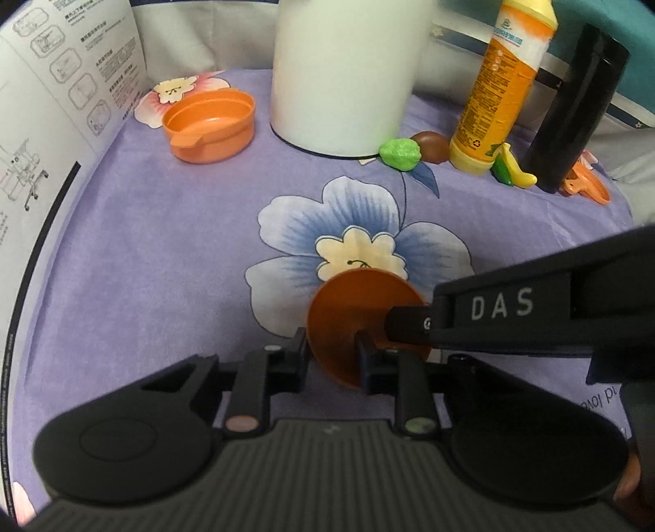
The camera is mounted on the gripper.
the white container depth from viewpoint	218 millimeters
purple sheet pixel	(x=164, y=254)
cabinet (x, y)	not visible
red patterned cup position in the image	not in view
